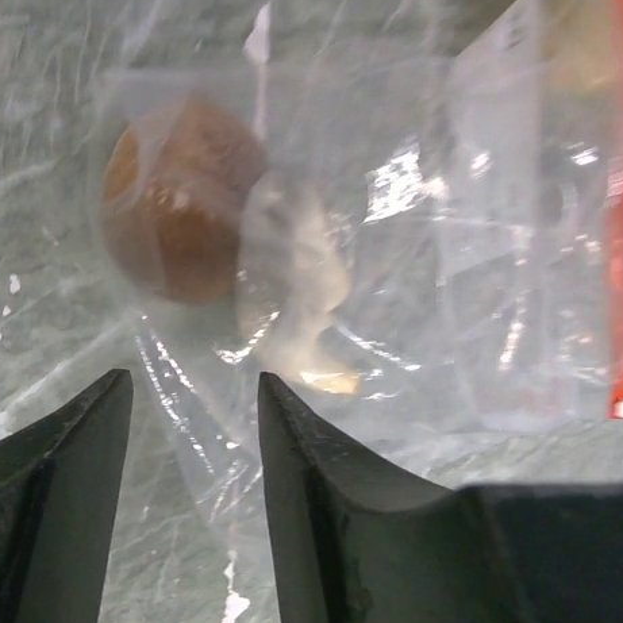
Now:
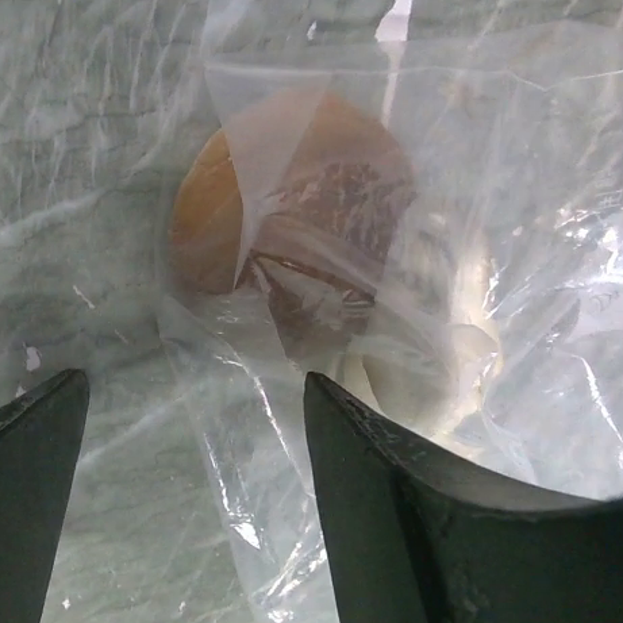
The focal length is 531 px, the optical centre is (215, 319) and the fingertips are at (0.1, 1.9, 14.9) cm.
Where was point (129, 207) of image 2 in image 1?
[78, 169]
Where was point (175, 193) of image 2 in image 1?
[110, 160]
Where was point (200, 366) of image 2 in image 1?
[141, 296]
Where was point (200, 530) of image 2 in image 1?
[154, 437]
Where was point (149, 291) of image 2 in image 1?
[97, 232]
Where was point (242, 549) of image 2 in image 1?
[190, 464]
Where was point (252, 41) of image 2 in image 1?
[155, 54]
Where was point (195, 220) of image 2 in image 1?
[120, 186]
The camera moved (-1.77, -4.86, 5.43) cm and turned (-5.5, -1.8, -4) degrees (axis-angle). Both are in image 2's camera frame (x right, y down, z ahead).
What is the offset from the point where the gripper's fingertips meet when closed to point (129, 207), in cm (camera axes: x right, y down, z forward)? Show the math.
In image 1: (78, 169)
Lens distortion: small
Without the rotation = (78, 169) rotated by (5.5, 1.8, 4) degrees = (104, 105)
Disparity in y = 105 - 207 = -102 px
Pixels from centre = 105 - 319 = -214 px
Depth = (focal length * move down - pixels from centre * move ahead) / disparity = (531 * (-4.86) - (-214) * 5.43) / (-102) = (-2580.66 - (-1162.02)) / (-102) = -1418.64 / (-102) = 13.9 cm
Right of the camera = (x - centre x) * depth / focal length = (129 - 215) * 13.9 / 531 = -2.3 cm
Down from the camera = (y - centre y) * depth / focal length = (207 - 319) * 13.9 / 531 = -2.9 cm
From the fingertips = (right, down, depth) - fingertips = (-2.3, -2.9, 13.9) - (0.1, 1.9, 14.9) = (-2.4, -4.8, -1.0) cm
Between the fingers? no
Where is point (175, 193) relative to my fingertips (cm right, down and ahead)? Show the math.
In image 1: (110, 160)
Lens distortion: small
Without the rotation = (110, 160) rotated by (5.5, 1.8, 4) degrees = (137, 97)
Disparity in y = 97 - 193 = -96 px
Pixels from centre = 97 - 319 = -222 px
Depth = (focal length * move down - pixels from centre * move ahead) / disparity = (531 * (-4.86) - (-222) * 5.43) / (-96) = (-2580.66 - (-1205.46)) / (-96) = -1375.2 / (-96) = 14.3 cm
Right of the camera = (x - centre x) * depth / focal length = (175 - 215) * 14.3 / 531 = -1.1 cm
Down from the camera = (y - centre y) * depth / focal length = (193 - 319) * 14.3 / 531 = -3.4 cm
From the fingertips = (right, down, depth) - fingertips = (-1.1, -3.4, 14.3) - (0.1, 1.9, 14.9) = (-1.2, -5.3, -0.6) cm
Between the fingers? no
